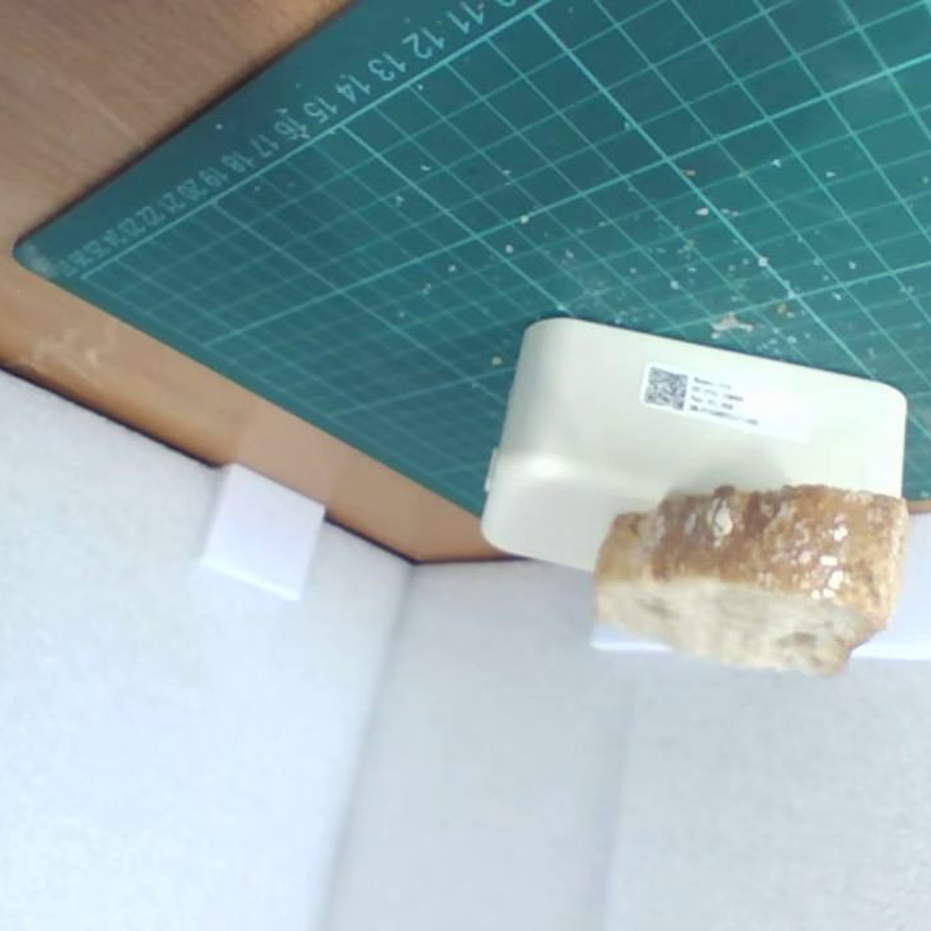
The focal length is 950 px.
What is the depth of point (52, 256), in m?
0.407
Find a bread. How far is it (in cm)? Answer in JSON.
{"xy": [745, 573], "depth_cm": 28.0}
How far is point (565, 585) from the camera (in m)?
0.622
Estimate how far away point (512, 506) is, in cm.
37.8
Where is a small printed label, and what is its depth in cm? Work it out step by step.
Position in the image: (682, 392)
Endpoints: (643, 382), (808, 424)
Apparent size = √((808 - 643)² + (424 - 382)²) = 170 px
Real size ≈ 5.9 cm
Distance = focal length · real size / apparent size = 950 · 5.9 / 170 = 33.0 cm
